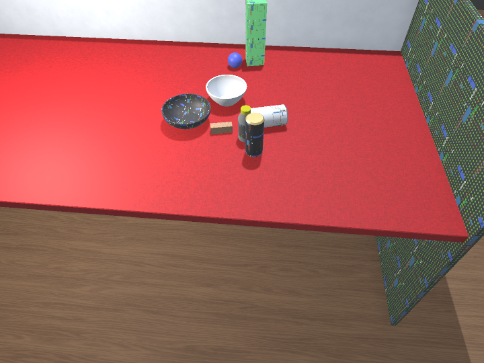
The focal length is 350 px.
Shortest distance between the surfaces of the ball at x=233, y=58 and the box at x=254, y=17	19 mm
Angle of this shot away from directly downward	40 degrees
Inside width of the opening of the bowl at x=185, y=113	152 mm
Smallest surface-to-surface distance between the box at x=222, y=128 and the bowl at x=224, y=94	82 mm
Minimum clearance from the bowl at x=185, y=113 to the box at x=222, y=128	17 mm
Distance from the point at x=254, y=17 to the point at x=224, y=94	291 mm
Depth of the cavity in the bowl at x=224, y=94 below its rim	58 mm
